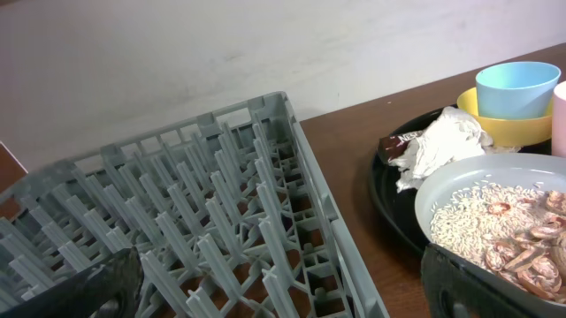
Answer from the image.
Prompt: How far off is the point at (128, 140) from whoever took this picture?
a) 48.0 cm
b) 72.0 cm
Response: a

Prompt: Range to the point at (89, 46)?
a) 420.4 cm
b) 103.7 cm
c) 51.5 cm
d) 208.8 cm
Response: c

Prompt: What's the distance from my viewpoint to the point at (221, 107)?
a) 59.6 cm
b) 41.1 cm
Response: a

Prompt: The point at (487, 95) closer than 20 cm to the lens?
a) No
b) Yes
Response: a

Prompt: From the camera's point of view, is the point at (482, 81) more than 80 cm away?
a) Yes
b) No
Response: b

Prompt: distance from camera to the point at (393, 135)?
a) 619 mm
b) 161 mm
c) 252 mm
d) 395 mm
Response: d

